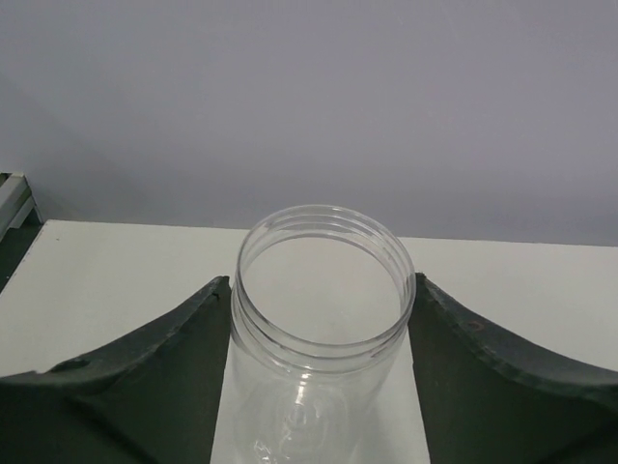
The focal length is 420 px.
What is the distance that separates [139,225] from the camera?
0.319 meters

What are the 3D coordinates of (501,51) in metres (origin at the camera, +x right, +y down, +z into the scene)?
(0.142, -0.133, 0.302)

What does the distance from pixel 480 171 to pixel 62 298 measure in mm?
342

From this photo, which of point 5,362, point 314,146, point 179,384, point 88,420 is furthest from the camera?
point 314,146

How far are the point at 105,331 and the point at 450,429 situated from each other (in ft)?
0.708

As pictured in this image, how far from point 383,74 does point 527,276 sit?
0.635 ft

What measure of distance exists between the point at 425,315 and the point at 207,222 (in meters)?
0.300

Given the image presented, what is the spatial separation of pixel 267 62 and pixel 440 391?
261mm

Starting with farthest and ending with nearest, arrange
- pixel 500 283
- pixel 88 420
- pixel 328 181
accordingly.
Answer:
1. pixel 328 181
2. pixel 500 283
3. pixel 88 420

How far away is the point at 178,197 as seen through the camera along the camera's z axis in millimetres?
373

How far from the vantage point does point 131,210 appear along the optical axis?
1.243ft

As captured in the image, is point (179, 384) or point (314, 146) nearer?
point (179, 384)

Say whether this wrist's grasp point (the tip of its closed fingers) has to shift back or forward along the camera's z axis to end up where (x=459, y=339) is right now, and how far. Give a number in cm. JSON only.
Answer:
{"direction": "back", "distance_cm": 5.8}

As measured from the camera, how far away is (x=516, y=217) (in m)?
0.410

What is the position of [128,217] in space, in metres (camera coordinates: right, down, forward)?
(-0.163, -0.014, 0.384)

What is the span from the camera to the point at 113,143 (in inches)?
13.25

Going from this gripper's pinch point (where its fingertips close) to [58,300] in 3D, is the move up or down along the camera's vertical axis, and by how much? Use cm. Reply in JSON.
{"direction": "down", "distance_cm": 2.3}

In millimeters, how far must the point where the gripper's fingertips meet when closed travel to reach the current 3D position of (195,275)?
162

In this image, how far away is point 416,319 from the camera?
135 mm

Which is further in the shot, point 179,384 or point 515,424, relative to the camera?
point 179,384

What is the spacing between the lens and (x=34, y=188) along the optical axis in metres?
0.359

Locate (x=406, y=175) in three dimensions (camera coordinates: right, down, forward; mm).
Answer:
(87, -51, 372)

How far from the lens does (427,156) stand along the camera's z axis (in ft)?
1.177

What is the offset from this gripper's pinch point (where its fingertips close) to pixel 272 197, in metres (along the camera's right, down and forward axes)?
(-0.037, -0.050, 0.230)

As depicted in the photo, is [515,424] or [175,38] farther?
[175,38]

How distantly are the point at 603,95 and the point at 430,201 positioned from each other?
16.2cm

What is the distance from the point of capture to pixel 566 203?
0.402 metres
